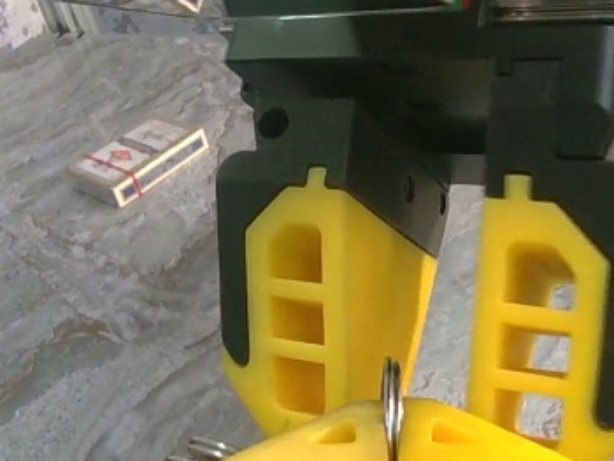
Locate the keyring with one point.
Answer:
(393,411)

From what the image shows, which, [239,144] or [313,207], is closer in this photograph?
[313,207]

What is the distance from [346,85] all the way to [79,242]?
1.295 feet

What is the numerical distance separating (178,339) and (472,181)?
0.891ft

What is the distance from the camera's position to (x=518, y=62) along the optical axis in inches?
4.07

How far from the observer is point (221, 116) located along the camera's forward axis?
58.9cm

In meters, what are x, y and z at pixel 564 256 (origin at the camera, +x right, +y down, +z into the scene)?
(0.038, 0.004, 0.100)

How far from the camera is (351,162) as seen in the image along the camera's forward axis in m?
0.118

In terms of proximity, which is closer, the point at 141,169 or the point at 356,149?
the point at 356,149

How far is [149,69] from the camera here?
0.689m

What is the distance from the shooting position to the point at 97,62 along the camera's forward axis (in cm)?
72.6

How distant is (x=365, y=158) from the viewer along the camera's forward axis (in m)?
0.124

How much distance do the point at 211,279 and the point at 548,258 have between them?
1.115 ft

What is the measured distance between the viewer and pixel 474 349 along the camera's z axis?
10.7 centimetres

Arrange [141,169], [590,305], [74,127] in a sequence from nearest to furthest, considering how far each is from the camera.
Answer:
[590,305] < [141,169] < [74,127]

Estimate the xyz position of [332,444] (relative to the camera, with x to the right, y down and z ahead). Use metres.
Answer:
(0.003, 0.024, 0.080)

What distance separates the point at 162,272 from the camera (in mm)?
444
